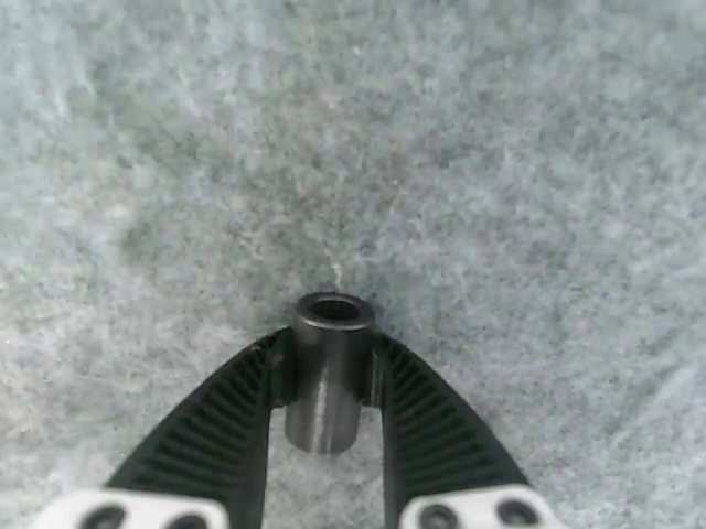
[request] Which of the spot at column 494, row 176 and the spot at column 276, row 429 is at the front, depth-wise?
[reply] the spot at column 494, row 176
[request] What distance is the black sleeve @ column 328, row 387 from the camera at? Give it in millimetres. Say it as you would aloud.
[reply] one hundred twelve millimetres
[request] Work out how far the spot at column 494, row 176 is from the black sleeve @ column 328, row 387. Give it in millimetres. Say it as you would aloud.
[reply] sixty-one millimetres
[request] The spot at column 196, row 382 from the spot at column 425, row 104, distance? Give it in millimetres. Say it as you would aloud.
[reply] ninety-one millimetres
[request] Need depth of the spot at column 425, row 104 from the camera. Give it in millimetres. Say it as you would aloud.
[reply] one hundred eight millimetres
[request] The spot at column 190, row 95 — depth? Give it in millimetres. Say it as you would aloud.
[reply] one hundred eight millimetres
[request] the depth at the spot at column 638, row 326? Give it in millimetres. Say it as you would aloud.
[reply] one hundred twenty-four millimetres
[request] Next, the distance between the spot at column 190, row 95 and the spot at column 638, row 326. Give it in millimetres. Say it as you would aloud.
[reply] one hundred nineteen millimetres
